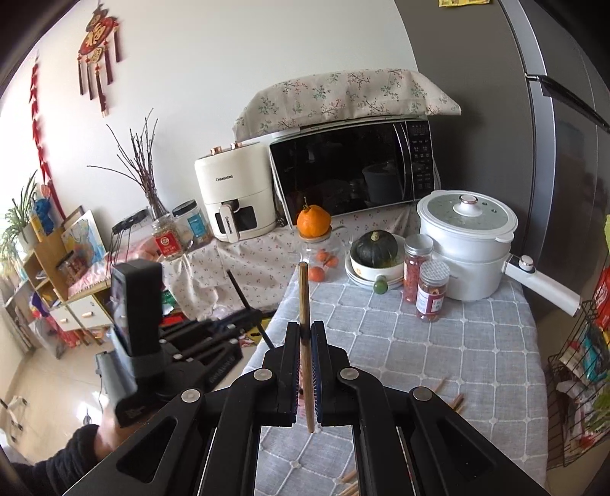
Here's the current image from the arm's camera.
Q1. How far off is the squash at (x=376, y=248) from whoever took this picture?
a) 72.1 cm b) 143.5 cm c) 101.7 cm d) 51.1 cm
A1. d

Q2. Which one is deeper in the image, the wooden chopstick at (x=308, y=331) or the white pot at (x=471, y=228)?
a) the white pot b) the wooden chopstick
A2. a

Q3. how wide would u say the squash at (x=376, y=248) is
a) 21.2 cm b) 10.4 cm
A3. b

